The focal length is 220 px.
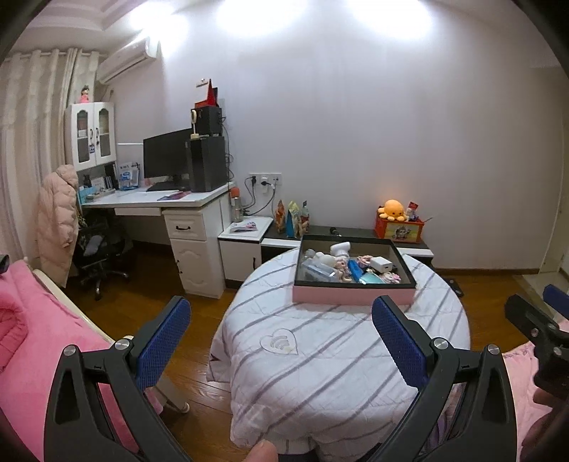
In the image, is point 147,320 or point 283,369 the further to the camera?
point 147,320

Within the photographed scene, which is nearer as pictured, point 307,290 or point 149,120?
point 307,290

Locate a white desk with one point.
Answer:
(160, 202)

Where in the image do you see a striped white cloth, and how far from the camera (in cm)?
(320, 355), 32.8 cm

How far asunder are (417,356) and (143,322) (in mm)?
1607

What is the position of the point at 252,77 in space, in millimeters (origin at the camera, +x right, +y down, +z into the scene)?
(-198, -1156, 1308)

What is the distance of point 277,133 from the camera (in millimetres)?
1455

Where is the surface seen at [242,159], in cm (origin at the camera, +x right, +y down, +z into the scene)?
(-27.7, -56.3, 158.1)

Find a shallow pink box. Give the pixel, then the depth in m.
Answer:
(353,295), 0.432 m

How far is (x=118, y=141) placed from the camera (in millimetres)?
1728

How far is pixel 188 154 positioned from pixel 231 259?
0.769 meters

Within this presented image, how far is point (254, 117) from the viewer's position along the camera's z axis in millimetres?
1435

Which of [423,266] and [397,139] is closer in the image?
[423,266]

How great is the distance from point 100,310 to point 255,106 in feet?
6.514

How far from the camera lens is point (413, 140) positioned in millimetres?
1263

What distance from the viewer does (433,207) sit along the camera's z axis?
55.49 inches

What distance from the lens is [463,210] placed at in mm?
1341

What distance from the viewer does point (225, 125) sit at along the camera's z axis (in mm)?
1493

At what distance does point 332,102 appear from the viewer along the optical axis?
129.1 centimetres

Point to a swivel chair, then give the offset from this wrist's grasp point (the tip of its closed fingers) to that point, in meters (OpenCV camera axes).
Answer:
(99, 256), offset (-1.465, 0.148, 1.209)

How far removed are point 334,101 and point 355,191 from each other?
667 millimetres

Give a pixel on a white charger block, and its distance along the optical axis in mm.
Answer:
(382, 264), 491 mm
